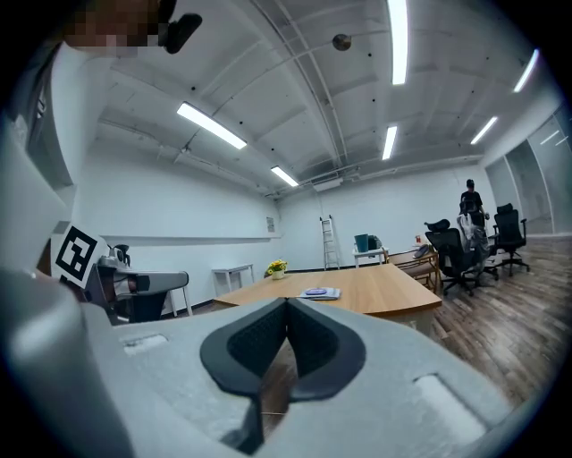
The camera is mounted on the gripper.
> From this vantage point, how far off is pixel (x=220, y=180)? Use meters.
Its depth is about 3.182 meters.
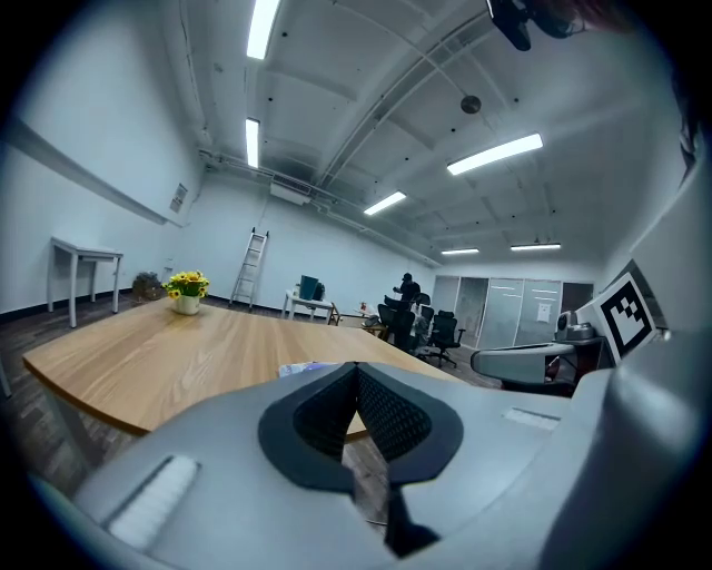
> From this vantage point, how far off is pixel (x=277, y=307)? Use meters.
Its depth is about 3.931 meters.
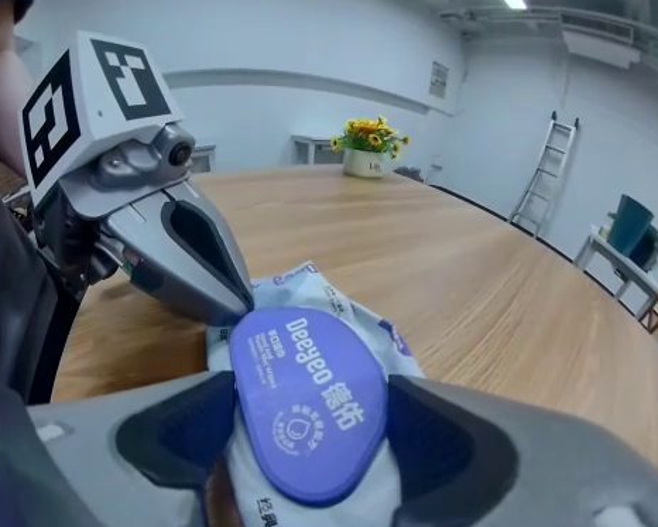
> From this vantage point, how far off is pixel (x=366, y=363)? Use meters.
Its depth is about 0.097 meters.
